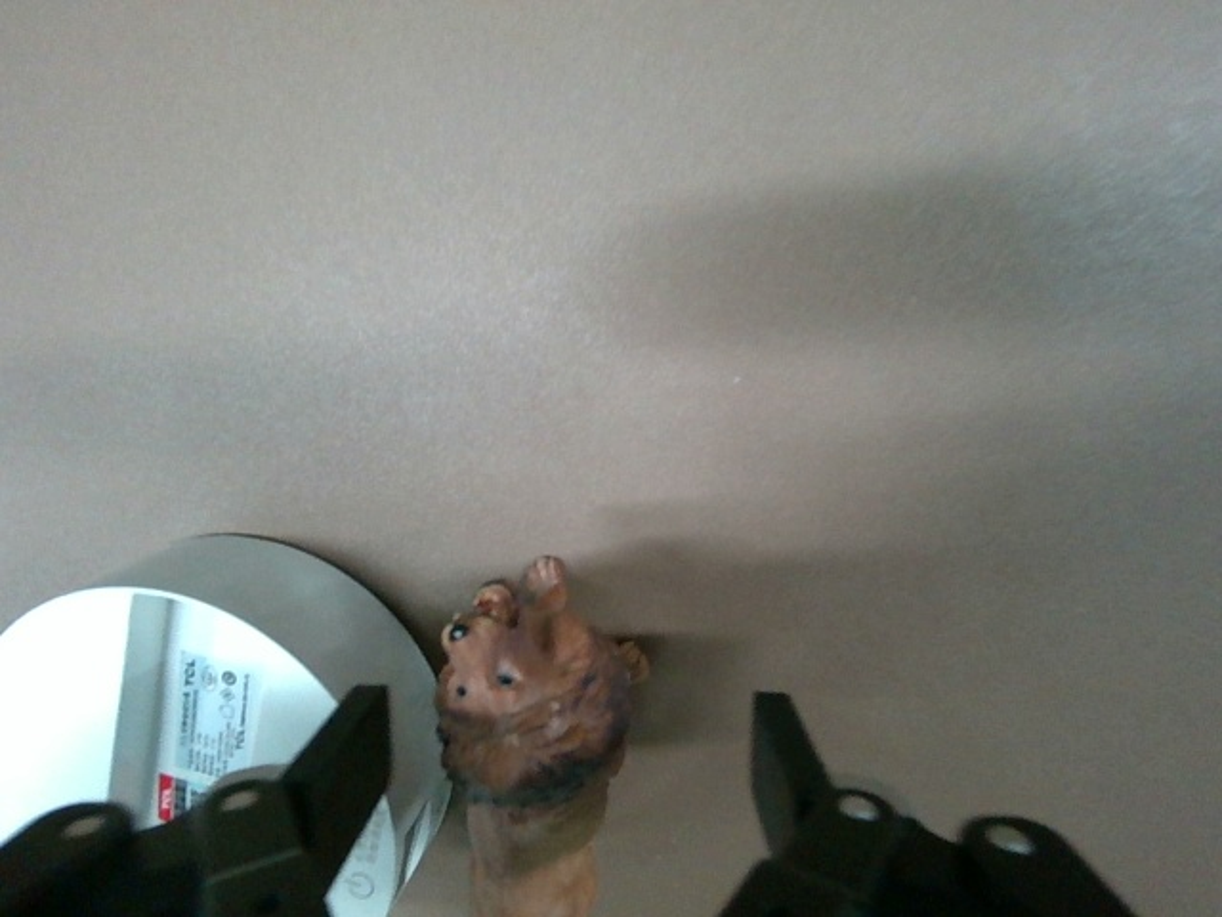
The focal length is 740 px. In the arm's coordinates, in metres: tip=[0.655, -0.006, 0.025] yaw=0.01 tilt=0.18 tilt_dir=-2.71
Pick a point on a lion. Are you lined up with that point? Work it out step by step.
Lion: at (531, 707)
Going straight down, the gripper lands at: (570, 746)
Error right in the image ≈ 0.004 m
Error up in the image ≈ 0.032 m
Image right, in the arm's axes = (cos(yaw), sin(yaw)) = (cos(0.01), sin(0.01)) = (1.000, 0.010)
Image up, in the arm's axes = (-sin(yaw), cos(yaw)) = (-0.010, 1.000)
Move = error right * image right + error up * image up = 0.004 * (1.000, 0.010) + 0.032 * (-0.010, 1.000) = (0.004, 0.032) m
Goal = tip + move = (0.655, -0.006) + (0.004, 0.032) = (0.659, 0.026) m
Distance to move = sqrt(0.004^2 + 0.032^2) = 0.032 m
Lined up (within 0.02 m)? 0.032 >= 0.02, so no
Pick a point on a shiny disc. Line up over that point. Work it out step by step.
Shiny disc: at (230, 650)
Going straight down, the gripper lands at: (570, 746)
Error right in the image ≈ -0.080 m
Error up in the image ≈ 0.021 m
Image right, in the arm's axes = (cos(yaw), sin(yaw)) = (cos(0.01), sin(0.01)) = (1.000, 0.010)
Image up, in the arm's axes = (-sin(yaw), cos(yaw)) = (-0.010, 1.000)
Move = error right * image right + error up * image up = -0.080 * (1.000, 0.010) + 0.021 * (-0.010, 1.000) = (-0.080, 0.020) m
Goal = tip + move = (0.655, -0.006) + (-0.080, 0.020) = (0.575, 0.014) m
Distance to move = sqrt((-0.080)^2 + 0.020^2) = 0.082 m
Lined up to begin with (within 0.02 m)? 0.082 >= 0.02, so no
